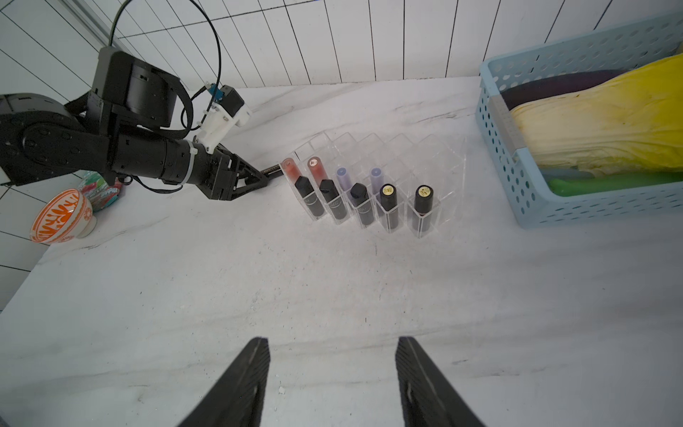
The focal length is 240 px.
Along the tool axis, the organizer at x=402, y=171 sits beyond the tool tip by 12 inches.
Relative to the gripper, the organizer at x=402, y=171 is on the right.
